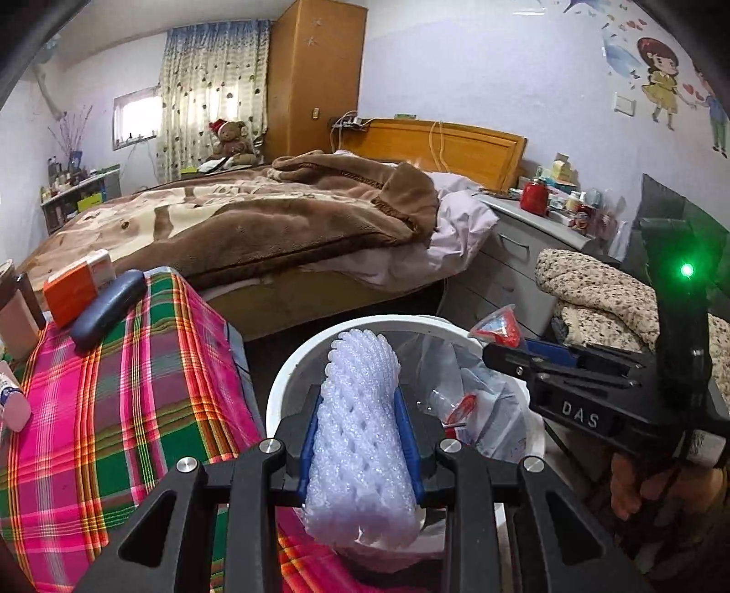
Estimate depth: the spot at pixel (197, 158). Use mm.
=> Around 1906 mm
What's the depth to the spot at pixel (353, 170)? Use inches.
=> Around 43.0 in
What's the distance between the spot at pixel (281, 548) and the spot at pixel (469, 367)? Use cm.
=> Around 26.0 cm
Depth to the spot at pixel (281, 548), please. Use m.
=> Around 0.125 m
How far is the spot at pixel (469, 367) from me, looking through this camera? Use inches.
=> Around 11.8 in
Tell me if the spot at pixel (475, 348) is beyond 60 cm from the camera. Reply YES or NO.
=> NO
